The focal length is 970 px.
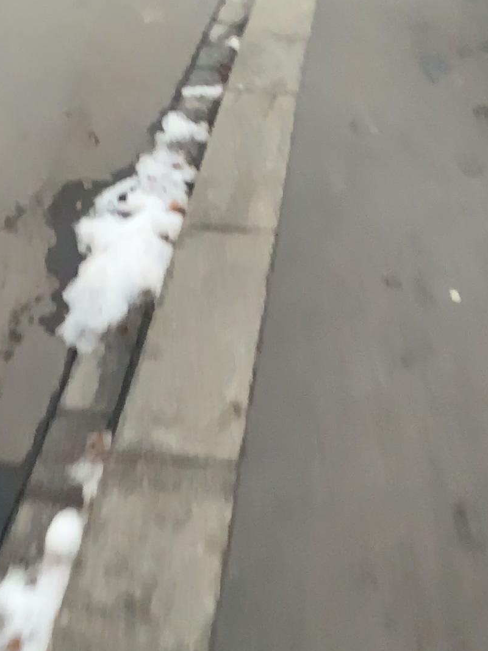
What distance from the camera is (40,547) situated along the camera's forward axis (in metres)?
1.74

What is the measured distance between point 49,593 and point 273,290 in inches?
33.6

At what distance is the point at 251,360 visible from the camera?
6.63 feet

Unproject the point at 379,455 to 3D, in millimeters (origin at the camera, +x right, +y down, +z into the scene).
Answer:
(250, 241, 1793)

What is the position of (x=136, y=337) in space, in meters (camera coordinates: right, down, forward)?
(-0.24, 0.03, 2.22)

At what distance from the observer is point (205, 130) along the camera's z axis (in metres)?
2.97

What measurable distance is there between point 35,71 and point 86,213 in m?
0.97

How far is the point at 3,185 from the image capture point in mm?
2711

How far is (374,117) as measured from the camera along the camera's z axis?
2938mm

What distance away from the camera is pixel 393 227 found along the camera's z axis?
2420mm

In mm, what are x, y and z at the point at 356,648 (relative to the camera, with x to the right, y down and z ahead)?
(169, 484, 1476)

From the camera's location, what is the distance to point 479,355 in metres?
2.03

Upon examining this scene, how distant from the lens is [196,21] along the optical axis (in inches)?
149

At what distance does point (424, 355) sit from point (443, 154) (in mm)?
931

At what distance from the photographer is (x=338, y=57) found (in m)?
3.34

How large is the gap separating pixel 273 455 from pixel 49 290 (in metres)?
0.81
